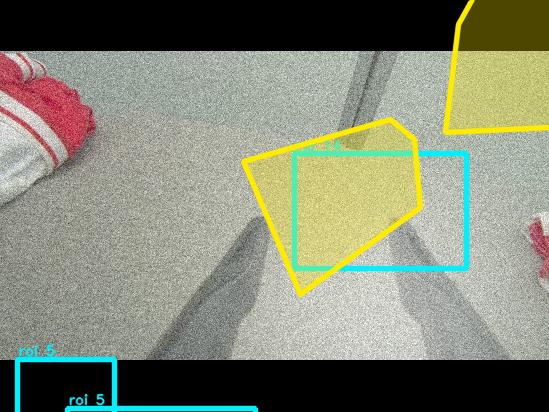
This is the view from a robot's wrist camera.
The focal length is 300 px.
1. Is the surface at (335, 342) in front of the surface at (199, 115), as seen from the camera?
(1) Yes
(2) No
(1) Yes
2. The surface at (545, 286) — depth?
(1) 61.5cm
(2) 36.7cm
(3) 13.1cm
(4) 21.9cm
(4) 21.9cm
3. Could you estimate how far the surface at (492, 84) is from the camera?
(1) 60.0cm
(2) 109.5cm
(1) 60.0cm
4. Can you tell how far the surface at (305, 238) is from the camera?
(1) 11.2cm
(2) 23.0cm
(2) 23.0cm
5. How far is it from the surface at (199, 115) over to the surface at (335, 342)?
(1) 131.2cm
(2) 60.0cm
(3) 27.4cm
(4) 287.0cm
(2) 60.0cm
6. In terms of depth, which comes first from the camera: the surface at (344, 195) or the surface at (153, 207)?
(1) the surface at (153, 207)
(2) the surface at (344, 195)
(1) the surface at (153, 207)
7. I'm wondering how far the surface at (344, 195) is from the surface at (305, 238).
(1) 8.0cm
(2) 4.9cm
(1) 8.0cm
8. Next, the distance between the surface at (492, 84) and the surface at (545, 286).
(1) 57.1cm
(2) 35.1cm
(1) 57.1cm
